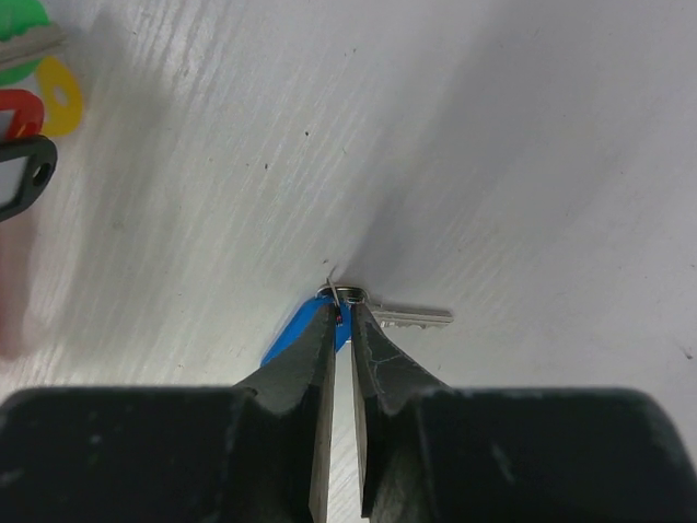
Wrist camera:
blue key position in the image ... <411, 316>
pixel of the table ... <502, 152>
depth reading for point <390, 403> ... 7 centimeters.
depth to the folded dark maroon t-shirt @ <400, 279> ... No folded dark maroon t-shirt in view.
